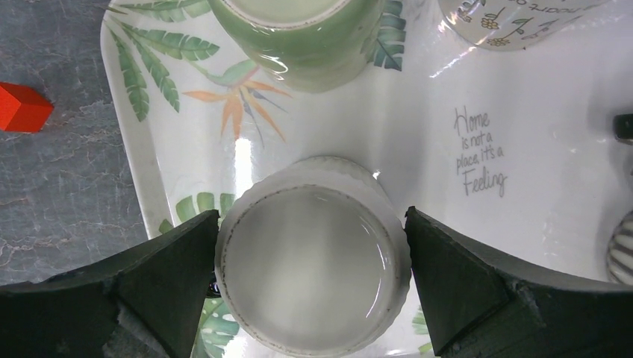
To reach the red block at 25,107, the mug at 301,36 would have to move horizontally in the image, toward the left.
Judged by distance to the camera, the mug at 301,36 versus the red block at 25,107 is closer.
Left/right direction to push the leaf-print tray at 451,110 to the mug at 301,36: left.
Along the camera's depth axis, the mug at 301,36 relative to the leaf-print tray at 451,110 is closer.
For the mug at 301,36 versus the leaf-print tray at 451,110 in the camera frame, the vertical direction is up.
